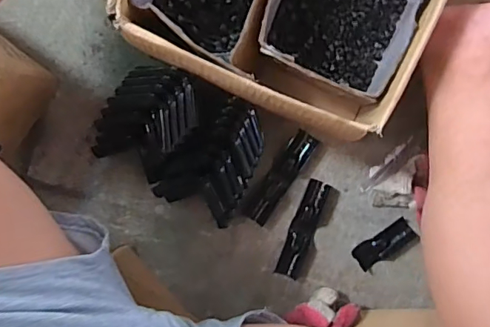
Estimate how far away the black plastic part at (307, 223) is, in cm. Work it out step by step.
Endpoints: (322, 181), (286, 277)
Real size ≈ 13.1 cm
Apparent size = sqrt((322 - 286)^2 + (277 - 181)^2) = 103 px
Focal length ≈ 490 px
Depth = focal length * real size / apparent size = 490 * 13.1 / 103 = 62.3 cm
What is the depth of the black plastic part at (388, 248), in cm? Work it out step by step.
Endpoints: (358, 263), (412, 228)
Real size ≈ 8.4 cm
Apparent size = sqrt((412 - 358)^2 + (263 - 228)^2) = 64 px
Depth = focal length * real size / apparent size = 490 * 8.4 / 64 = 64.3 cm
